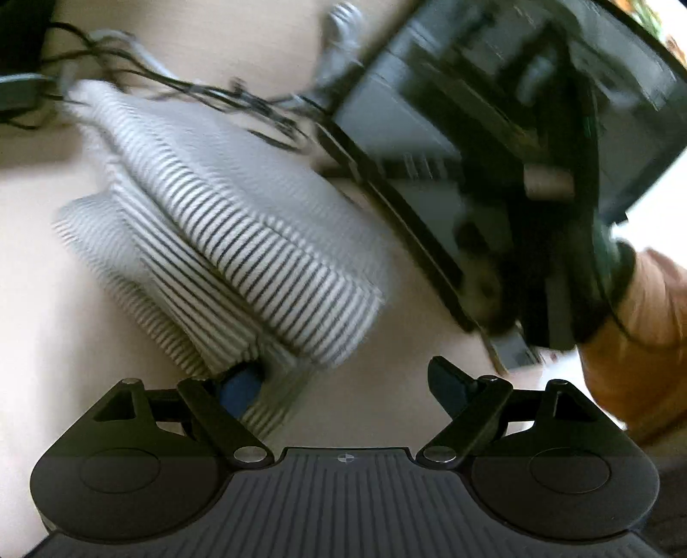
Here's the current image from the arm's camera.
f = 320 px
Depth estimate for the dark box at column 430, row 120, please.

about 33.8 centimeters

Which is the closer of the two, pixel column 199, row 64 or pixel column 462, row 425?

pixel column 462, row 425

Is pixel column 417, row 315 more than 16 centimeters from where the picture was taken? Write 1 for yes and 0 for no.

1

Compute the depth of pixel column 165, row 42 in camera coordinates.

about 24.4 centimeters

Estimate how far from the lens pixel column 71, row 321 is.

about 11.5 centimeters

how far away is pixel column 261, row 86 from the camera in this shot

about 38.0 centimeters

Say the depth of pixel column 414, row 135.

about 35.2 centimeters

